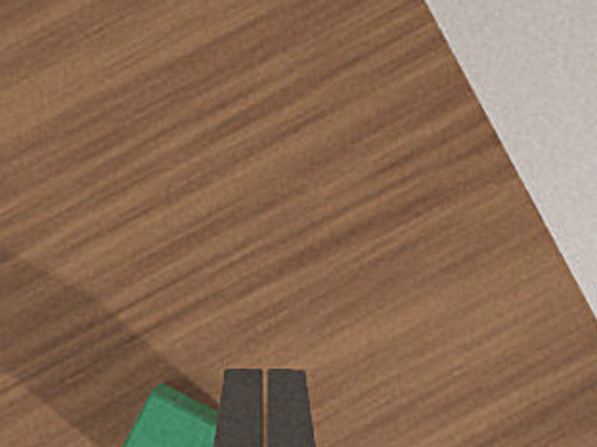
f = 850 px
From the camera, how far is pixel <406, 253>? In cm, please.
40.4 cm
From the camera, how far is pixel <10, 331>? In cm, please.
38.7 cm
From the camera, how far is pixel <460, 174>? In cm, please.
40.9 cm
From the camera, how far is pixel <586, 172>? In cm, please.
126.5 cm
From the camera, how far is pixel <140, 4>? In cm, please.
40.6 cm
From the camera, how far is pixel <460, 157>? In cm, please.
41.0 cm
